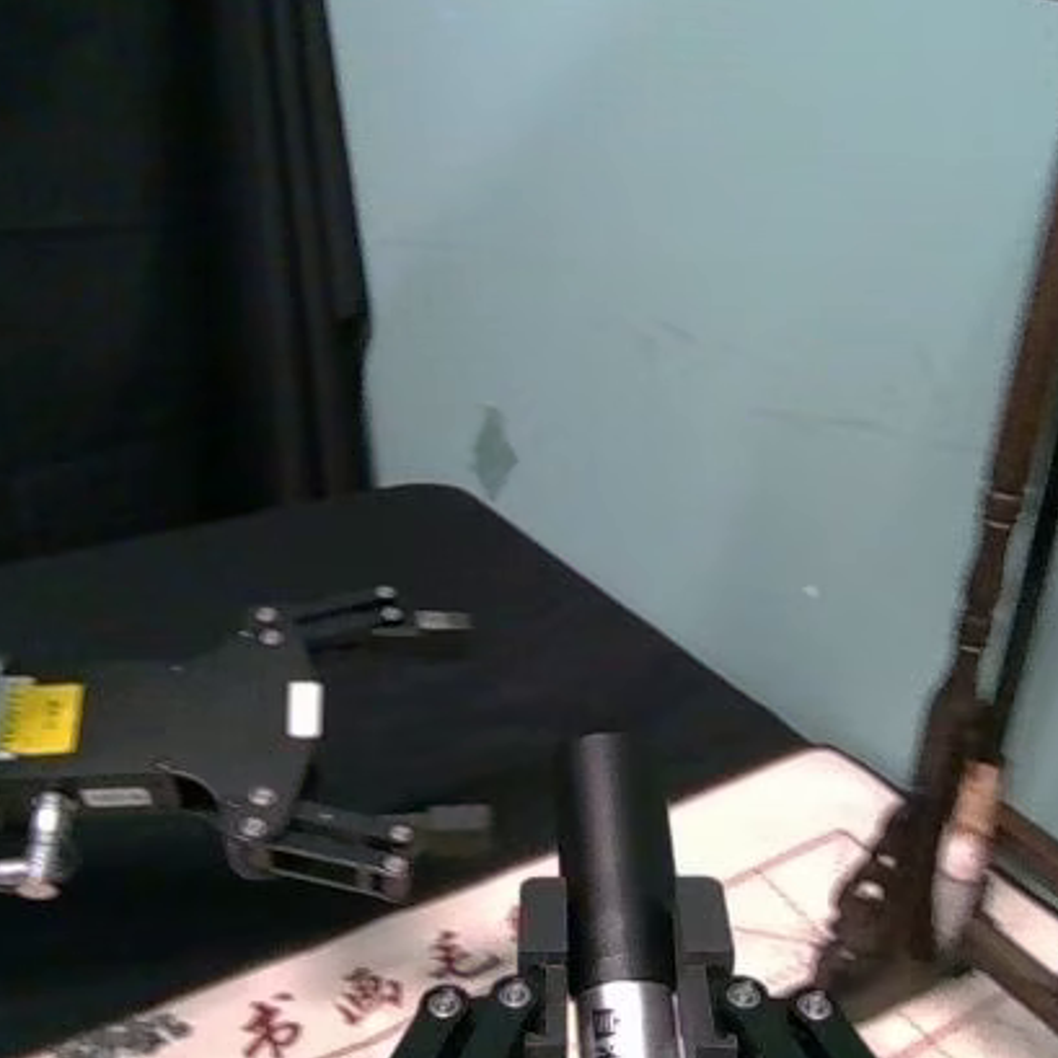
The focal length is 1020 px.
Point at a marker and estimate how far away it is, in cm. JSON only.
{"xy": [611, 860], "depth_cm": 16.2}
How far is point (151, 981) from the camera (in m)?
0.388
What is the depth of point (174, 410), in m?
0.911
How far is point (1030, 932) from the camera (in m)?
0.410
